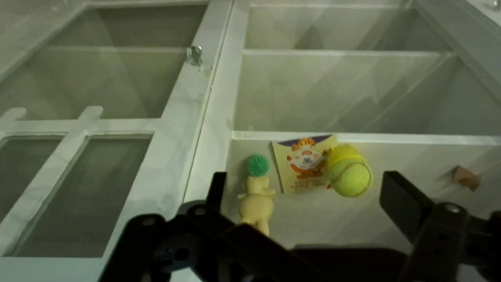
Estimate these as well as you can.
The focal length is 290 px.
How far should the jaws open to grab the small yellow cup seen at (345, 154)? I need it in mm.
Approx. 63 mm

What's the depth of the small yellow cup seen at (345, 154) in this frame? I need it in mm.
Approx. 440 mm

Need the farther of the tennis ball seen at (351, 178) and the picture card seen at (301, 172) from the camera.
The picture card

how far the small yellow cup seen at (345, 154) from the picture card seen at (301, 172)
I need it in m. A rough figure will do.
Approx. 0.10 m

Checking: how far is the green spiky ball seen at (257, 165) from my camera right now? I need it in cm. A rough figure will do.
Approx. 47 cm

